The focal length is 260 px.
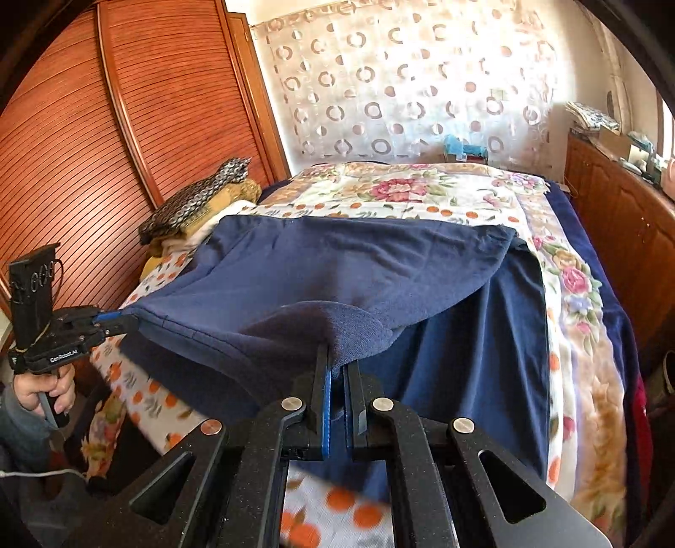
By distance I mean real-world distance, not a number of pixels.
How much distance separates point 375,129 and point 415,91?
45.7 centimetres

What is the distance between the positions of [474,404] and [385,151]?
6.765 ft

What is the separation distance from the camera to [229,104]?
95.3 centimetres

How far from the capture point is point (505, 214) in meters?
0.735

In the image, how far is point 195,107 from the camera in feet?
2.613

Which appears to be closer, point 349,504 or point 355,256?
point 349,504

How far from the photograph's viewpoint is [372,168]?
126.6cm

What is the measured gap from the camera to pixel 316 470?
137 millimetres

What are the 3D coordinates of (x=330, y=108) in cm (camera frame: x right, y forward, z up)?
(-4.3, 173.2, 141.5)

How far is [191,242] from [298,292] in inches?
12.38

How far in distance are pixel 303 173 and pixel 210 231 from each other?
3.522ft

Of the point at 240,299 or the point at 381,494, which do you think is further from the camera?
the point at 240,299

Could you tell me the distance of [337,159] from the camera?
2.046 meters

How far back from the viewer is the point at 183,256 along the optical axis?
1.358 feet

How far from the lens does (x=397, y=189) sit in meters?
1.005

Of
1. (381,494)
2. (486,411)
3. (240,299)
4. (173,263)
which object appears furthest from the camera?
(173,263)

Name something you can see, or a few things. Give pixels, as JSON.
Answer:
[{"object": "wooden wardrobe", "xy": [84, 147]}, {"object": "bed", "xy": [569, 337]}]

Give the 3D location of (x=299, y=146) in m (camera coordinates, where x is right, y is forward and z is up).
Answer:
(-0.326, 2.077, 1.251)
